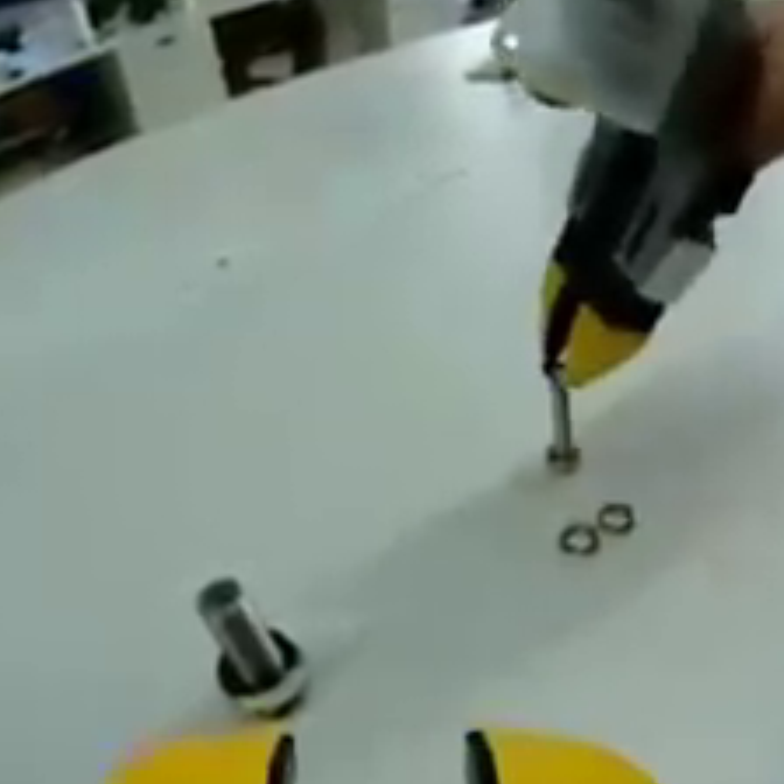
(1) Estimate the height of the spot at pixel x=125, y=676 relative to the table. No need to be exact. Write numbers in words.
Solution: zero millimetres
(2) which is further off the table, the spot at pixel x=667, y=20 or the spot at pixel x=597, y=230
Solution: the spot at pixel x=667, y=20
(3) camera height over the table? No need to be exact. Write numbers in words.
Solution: two hundred sixty-nine millimetres
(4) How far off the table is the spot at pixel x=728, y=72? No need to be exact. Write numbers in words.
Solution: two hundred three millimetres
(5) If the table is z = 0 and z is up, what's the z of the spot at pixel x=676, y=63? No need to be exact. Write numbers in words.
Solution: two hundred nine millimetres
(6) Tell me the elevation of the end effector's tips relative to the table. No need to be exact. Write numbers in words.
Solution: one hundred fifty-five millimetres
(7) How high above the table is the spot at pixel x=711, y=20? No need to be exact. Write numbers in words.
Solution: two hundred twenty-three millimetres
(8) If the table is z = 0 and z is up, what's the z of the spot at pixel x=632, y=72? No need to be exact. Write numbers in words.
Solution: two hundred seven millimetres
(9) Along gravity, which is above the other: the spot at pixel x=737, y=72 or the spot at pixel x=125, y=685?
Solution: the spot at pixel x=737, y=72
